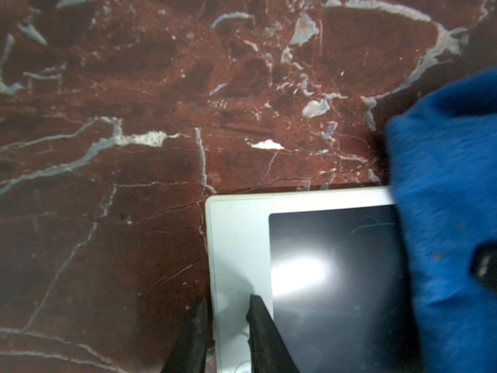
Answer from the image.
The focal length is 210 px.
(1) In which horizontal direction in the image must the blue cloth seen at <460, 144> be moved to line up with the gripper?
Solution: left
(2) In which vertical direction, as seen in the image, should the gripper move to get closer to the blue cloth seen at <460, 144>?
Solution: up
(3) Does the white-framed tablet lie more than 2 in from the gripper's line of approach?
Solution: no
(4) Is advancing the gripper 1 in too little to take its fingertips up to the white-framed tablet?
Solution: no
